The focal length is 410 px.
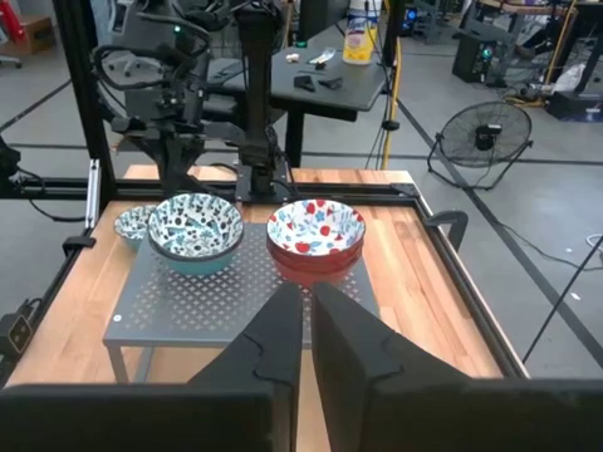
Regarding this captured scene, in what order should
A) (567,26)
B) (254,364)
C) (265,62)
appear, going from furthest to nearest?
(567,26)
(265,62)
(254,364)

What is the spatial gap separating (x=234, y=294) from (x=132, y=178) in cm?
62.6

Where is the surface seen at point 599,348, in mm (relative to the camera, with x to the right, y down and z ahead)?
(1273, 525, 1840)

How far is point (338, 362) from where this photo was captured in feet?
0.269

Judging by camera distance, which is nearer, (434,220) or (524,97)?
(434,220)

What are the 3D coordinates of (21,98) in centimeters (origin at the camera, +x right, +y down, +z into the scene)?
(-262.6, -120.1, 358.9)

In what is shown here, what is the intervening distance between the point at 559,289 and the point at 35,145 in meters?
3.515

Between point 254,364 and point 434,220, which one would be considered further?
point 434,220

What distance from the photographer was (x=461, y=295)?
0.768 meters

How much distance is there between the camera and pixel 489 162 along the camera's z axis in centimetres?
283.1

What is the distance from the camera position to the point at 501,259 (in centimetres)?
228.4

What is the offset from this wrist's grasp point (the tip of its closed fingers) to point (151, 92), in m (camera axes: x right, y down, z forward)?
(-0.188, -0.186, 0.381)

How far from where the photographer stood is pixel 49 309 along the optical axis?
0.645m

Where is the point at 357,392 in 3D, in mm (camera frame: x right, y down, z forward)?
(10, 29, 72)

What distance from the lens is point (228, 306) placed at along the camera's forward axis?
0.487 m

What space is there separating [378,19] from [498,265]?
4.782 ft

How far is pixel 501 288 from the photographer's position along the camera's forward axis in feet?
6.880

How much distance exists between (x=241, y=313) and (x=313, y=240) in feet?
0.401

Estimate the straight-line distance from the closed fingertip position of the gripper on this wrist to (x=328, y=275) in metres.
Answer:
0.364

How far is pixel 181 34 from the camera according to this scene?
45.9 cm

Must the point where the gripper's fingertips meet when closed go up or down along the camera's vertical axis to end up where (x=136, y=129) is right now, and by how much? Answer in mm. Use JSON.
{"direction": "up", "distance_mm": 152}

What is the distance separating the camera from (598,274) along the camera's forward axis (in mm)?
2241

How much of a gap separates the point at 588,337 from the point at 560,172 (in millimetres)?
1703

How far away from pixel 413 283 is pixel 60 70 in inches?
193.49

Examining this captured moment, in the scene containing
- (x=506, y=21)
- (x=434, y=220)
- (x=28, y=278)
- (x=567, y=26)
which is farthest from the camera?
(x=506, y=21)

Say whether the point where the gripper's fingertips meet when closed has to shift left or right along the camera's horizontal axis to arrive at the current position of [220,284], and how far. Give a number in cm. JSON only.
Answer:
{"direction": "left", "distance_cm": 10.6}
